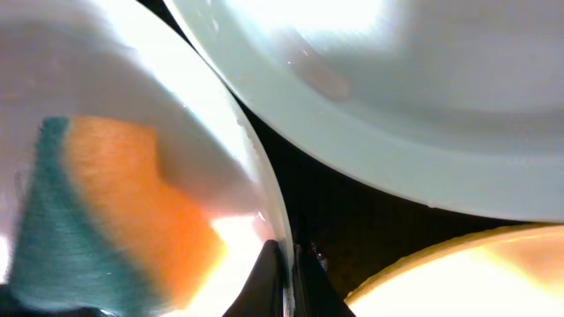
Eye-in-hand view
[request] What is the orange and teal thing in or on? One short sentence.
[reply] It's in or on the whitish dish at the left.
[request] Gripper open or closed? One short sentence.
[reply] It looks nearly closed, with its dark tips close together at the dish's rim.
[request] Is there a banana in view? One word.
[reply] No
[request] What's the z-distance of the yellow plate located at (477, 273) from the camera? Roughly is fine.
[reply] 9 centimetres
